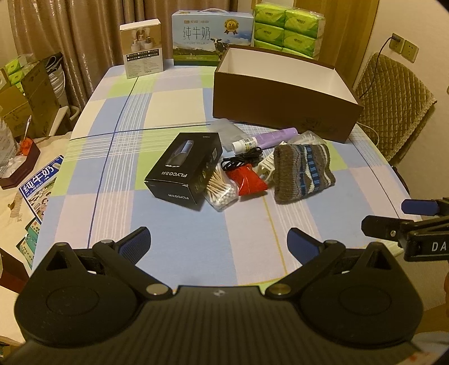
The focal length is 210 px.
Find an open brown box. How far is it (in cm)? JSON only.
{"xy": [280, 109], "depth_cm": 42.7}
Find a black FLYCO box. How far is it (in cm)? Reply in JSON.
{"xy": [184, 166], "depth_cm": 30.6}
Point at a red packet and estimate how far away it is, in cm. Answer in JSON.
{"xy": [247, 179], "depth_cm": 33.0}
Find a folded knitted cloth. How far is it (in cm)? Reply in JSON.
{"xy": [303, 171], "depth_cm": 34.2}
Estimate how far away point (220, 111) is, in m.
0.463
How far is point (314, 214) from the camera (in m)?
0.329
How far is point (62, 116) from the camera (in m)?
1.034
